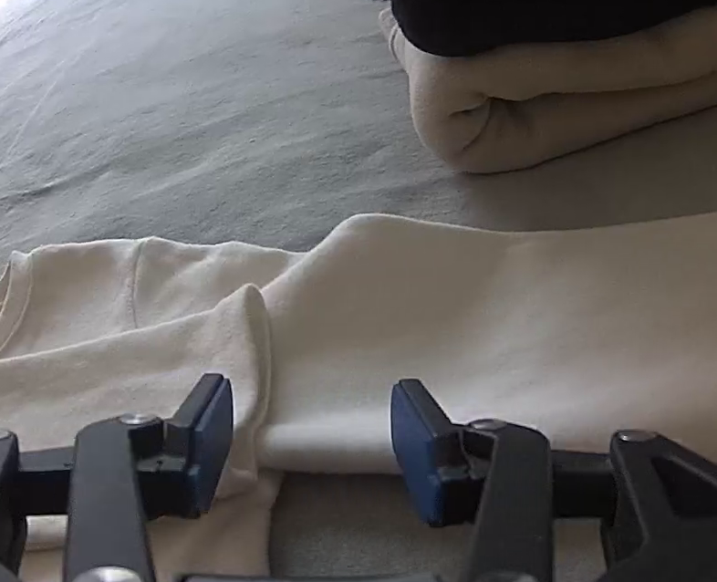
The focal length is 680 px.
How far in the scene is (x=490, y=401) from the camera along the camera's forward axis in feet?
0.622

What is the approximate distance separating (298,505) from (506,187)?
15.1cm

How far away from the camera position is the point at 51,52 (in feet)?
2.176

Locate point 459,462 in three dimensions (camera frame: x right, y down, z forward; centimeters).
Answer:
(1.5, 2.5, 9.8)

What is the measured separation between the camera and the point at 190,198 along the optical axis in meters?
0.326

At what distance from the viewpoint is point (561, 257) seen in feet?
0.743

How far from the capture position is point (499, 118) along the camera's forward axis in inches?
10.31

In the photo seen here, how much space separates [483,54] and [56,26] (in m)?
0.717

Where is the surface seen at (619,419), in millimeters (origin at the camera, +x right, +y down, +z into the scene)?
(71, 35, 173)

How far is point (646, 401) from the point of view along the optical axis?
174 millimetres

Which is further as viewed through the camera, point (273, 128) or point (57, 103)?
point (57, 103)

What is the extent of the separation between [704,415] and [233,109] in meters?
0.315

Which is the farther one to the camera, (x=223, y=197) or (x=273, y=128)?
(x=273, y=128)

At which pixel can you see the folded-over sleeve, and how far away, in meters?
[15, 394], 0.234 meters

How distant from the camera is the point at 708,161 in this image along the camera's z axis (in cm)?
23.9

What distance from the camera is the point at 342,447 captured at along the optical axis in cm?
18.0

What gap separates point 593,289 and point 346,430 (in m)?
0.092

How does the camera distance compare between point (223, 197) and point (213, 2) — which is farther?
point (213, 2)
